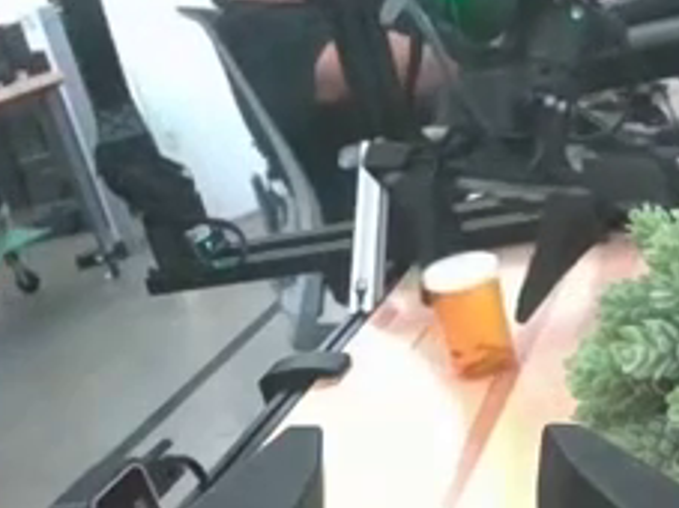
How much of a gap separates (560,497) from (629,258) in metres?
0.64

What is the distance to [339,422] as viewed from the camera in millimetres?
580

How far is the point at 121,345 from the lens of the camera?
3601 millimetres

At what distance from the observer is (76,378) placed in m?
3.37

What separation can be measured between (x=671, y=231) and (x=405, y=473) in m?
0.23

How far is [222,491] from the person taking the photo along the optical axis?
0.280 ft

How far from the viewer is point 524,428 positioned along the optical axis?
1.667 ft

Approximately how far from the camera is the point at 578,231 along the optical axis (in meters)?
0.56

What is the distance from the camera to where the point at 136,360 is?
340.2 centimetres

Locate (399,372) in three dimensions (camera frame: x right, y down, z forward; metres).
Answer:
(0.038, 0.076, 0.621)

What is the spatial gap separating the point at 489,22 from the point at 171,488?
32.3 cm

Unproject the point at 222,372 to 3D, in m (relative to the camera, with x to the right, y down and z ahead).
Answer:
(-0.369, 0.375, 3.063)

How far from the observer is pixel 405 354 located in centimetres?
64.5

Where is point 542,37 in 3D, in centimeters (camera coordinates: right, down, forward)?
(12.2, -13.0, 58.9)

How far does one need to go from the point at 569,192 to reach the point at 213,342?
2.89 m

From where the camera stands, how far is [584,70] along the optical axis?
1.943ft
